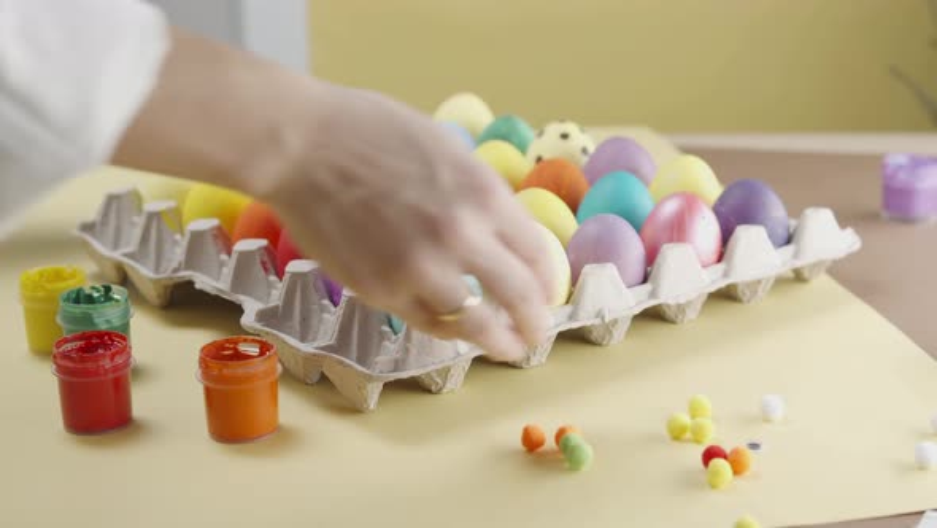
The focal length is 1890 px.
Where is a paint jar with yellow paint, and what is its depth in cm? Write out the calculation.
Pixel: (45, 302)
Edges: (32, 350), (54, 266)
Apparent size = sqrt((54 - 32)^2 + (350 - 266)^2) = 87 px
Actual size ≈ 4.7 cm
Depth = focal length * actual size / apparent size = 1890 * 4.7 / 87 = 102.1 cm
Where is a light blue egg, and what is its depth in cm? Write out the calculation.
Pixel: (402, 325)
Edges: (389, 326), (478, 282)
Apparent size = sqrt((478 - 389)^2 + (326 - 282)^2) = 99 px
Actual size ≈ 5.1 cm
Depth = focal length * actual size / apparent size = 1890 * 5.1 / 99 = 97.4 cm
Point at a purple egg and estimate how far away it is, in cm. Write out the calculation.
Pixel: (609, 248)
Edges: (572, 236), (647, 263)
Apparent size = sqrt((647 - 572)^2 + (263 - 236)^2) = 80 px
Actual size ≈ 4.3 cm
Depth = focal length * actual size / apparent size = 1890 * 4.3 / 80 = 101.6 cm
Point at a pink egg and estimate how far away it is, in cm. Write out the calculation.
Pixel: (683, 228)
Edges: (645, 220), (721, 237)
Apparent size = sqrt((721 - 645)^2 + (237 - 220)^2) = 78 px
Actual size ≈ 4.4 cm
Depth = focal length * actual size / apparent size = 1890 * 4.4 / 78 = 106.6 cm
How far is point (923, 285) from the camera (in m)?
1.109
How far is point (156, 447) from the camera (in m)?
0.912
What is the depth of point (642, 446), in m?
0.908
